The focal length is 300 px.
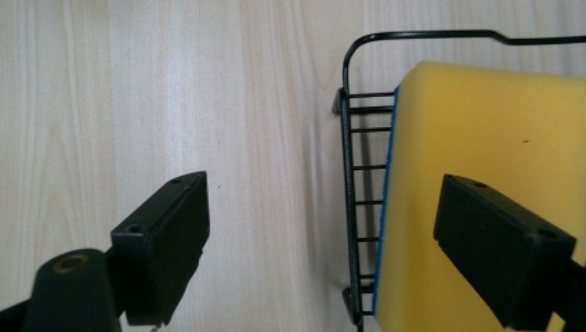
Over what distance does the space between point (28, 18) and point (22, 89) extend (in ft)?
0.147

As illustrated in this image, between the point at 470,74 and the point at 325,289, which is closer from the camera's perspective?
the point at 470,74

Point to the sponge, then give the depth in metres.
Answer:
(476, 129), 0.112 metres

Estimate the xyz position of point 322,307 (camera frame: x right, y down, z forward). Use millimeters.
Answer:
(18, 84, 177)

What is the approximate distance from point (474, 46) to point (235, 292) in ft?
0.683

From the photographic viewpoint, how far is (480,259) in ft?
0.231

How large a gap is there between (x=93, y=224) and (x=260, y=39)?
153mm

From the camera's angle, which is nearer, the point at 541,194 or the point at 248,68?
the point at 541,194

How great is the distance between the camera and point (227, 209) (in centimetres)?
18.1

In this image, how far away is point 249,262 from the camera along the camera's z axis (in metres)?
0.179

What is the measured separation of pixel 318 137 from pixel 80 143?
0.146m

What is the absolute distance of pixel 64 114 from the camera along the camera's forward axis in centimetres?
18.5

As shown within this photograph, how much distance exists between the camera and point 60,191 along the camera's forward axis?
18.2 centimetres

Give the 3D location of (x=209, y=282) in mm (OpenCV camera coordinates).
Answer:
(-50, 70, 179)

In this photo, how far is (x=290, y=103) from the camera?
183mm

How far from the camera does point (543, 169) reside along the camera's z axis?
0.112 m

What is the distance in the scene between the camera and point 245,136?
18.3 cm

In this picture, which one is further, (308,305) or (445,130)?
(308,305)
